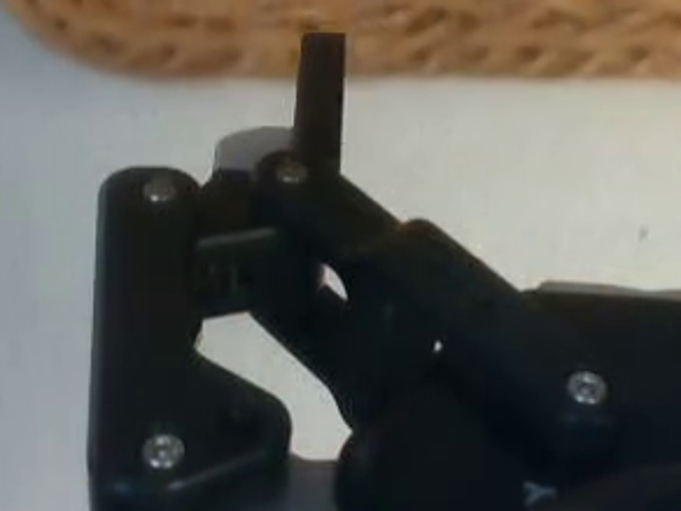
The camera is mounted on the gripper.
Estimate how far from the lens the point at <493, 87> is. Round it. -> 39 cm.
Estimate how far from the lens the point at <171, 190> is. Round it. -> 18 cm.
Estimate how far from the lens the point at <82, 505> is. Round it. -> 46 cm.
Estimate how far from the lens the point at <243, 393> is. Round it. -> 15 cm.
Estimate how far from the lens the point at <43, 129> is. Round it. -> 38 cm.
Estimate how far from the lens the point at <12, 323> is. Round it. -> 41 cm.
